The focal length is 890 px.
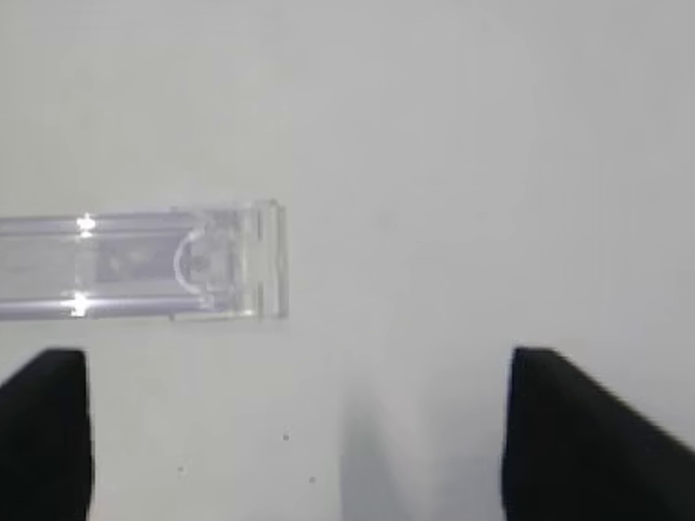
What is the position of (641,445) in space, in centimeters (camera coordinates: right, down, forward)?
(2.9, 1.9, 9.3)

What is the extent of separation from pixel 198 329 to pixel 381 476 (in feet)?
0.241

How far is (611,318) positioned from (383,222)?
7.9cm

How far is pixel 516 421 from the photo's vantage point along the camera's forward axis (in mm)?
117

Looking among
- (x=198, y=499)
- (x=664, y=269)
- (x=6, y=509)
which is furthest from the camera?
(x=664, y=269)

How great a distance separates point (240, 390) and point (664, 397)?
0.435 feet

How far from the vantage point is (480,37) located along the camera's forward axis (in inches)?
12.50

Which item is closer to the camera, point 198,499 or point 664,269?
point 198,499

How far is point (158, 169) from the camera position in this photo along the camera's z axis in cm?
30.0

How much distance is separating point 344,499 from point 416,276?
0.074 meters

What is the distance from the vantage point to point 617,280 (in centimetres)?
29.7

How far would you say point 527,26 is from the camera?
319 millimetres

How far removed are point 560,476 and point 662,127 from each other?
23.6 centimetres

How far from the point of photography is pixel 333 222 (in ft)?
0.979

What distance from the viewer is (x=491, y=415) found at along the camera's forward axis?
0.932 ft

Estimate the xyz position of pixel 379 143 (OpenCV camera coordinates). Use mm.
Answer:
(11, -40, 306)

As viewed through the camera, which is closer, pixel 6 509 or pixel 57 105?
pixel 6 509

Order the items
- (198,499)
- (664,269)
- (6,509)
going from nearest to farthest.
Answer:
(6,509) < (198,499) < (664,269)

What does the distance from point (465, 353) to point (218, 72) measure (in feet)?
0.423

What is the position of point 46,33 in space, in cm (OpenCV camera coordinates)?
(-10.8, -8.1, 31.2)

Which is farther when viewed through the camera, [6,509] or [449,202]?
[449,202]

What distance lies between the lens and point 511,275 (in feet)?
0.971

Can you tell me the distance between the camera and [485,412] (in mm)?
284
